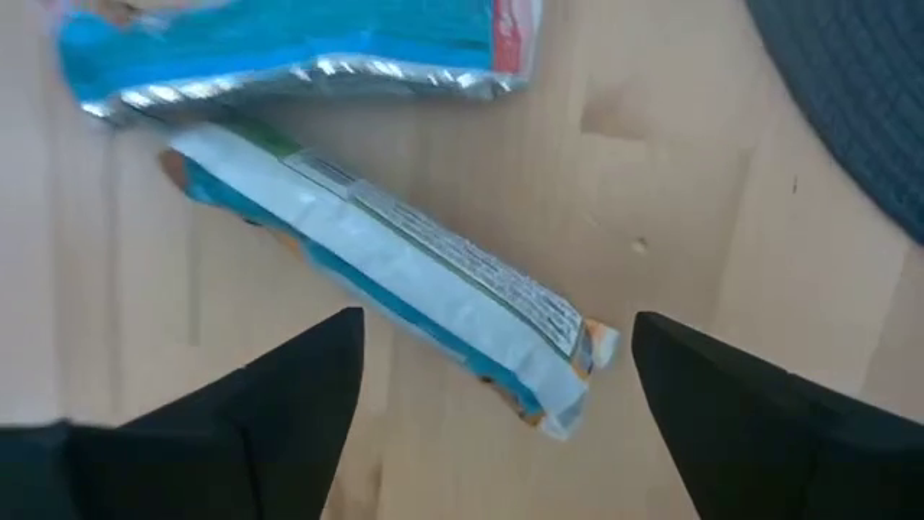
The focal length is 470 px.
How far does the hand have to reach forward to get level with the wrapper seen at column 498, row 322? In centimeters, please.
~0.9 cm

